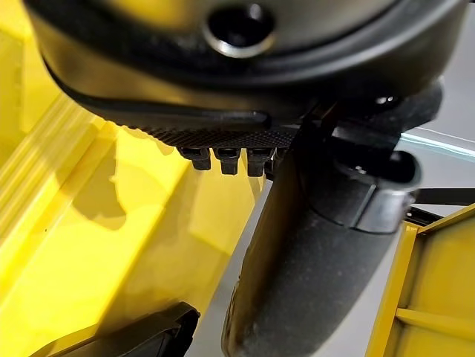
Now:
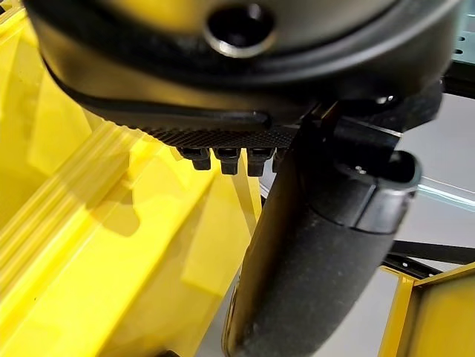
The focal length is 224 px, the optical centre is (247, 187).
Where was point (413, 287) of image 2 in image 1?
[417, 234]
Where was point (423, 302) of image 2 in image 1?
[425, 248]
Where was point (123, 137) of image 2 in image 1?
hidden
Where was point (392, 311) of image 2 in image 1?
[395, 258]
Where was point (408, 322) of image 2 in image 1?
[411, 267]
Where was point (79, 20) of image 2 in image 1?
on the gripper
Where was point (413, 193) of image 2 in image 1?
on the gripper
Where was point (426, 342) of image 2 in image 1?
[428, 284]
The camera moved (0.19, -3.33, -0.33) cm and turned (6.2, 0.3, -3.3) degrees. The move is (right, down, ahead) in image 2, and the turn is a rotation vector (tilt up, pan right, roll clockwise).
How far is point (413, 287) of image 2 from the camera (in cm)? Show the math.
In image 1: (417, 234)
Lens distortion: small
Without the rotation = (417, 234) rotated by (-6.2, -0.3, 3.3) degrees = (417, 270)
Shift in y = 270 - 287 = -17 px
Pixels from centre = 270 - 187 = 83 px
Depth = (focal length * move down - pixels from centre * move ahead) / shift = (224 * (-3.33) - 83 * (-0.33)) / (-17) = (-745.92 - (-27.39)) / (-17) = -718.53 / (-17) = 42.3 cm
